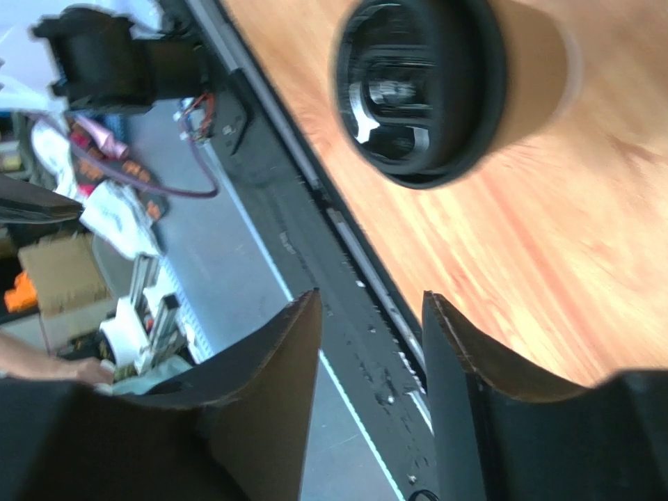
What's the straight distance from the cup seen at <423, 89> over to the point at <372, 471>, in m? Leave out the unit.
0.439
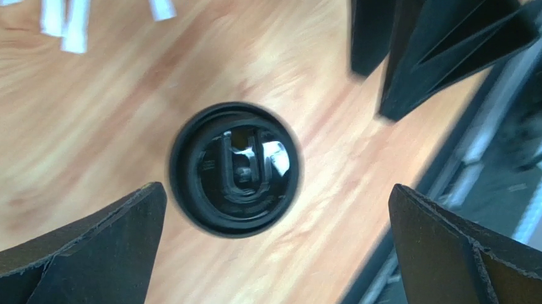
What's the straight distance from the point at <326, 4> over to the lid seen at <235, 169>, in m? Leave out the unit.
0.222
